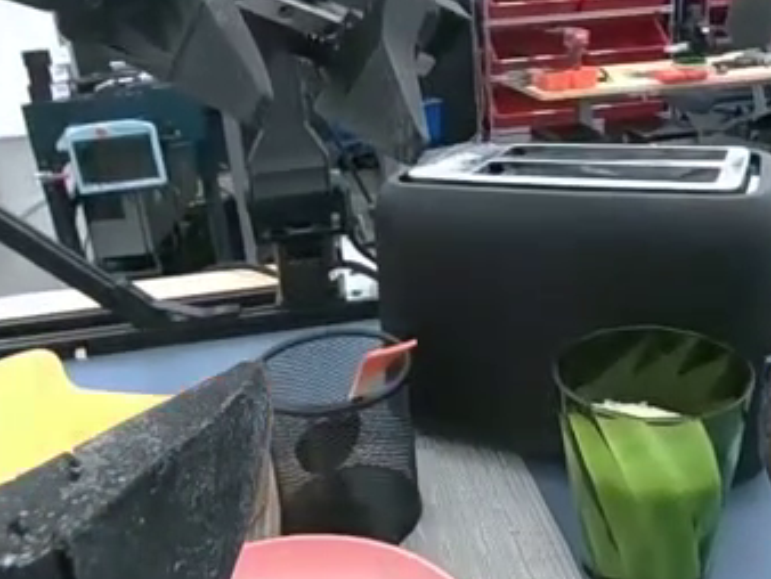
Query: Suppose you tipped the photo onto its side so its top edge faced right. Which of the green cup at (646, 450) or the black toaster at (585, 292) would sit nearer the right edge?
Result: The black toaster.
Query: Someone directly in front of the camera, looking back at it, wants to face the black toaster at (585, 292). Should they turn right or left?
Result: Left.
